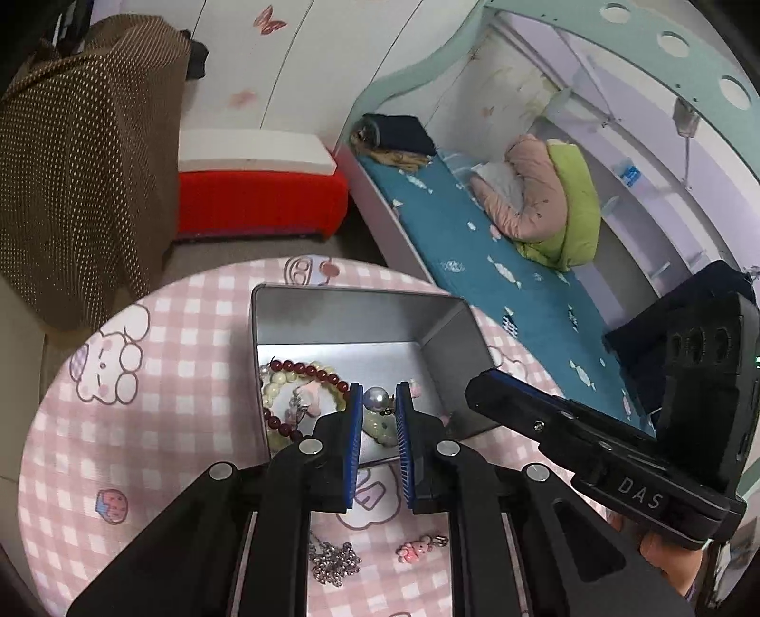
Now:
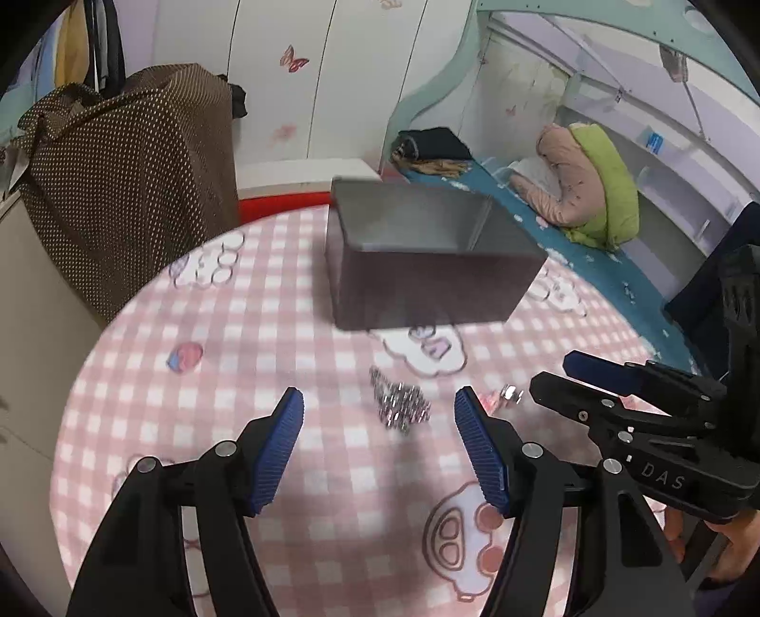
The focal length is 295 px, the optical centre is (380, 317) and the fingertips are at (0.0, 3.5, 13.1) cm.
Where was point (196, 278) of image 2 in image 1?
[99, 389]
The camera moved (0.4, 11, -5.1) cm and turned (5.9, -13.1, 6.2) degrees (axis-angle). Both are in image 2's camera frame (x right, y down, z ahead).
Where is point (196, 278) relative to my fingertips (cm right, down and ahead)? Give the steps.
Same point in image 1: (99, 389)
Lens distortion: too large to triangulate
Estimated depth: about 20.2 cm
Right of the camera: about -14.8 cm
Down from the camera: about -3.1 cm
From the fingertips = (right, down, depth) - fingertips = (-14.8, -3.1, 20.2) - (0.0, 3.5, 13.1) = (-14.8, -6.6, 7.1) cm
Between the fingers? no
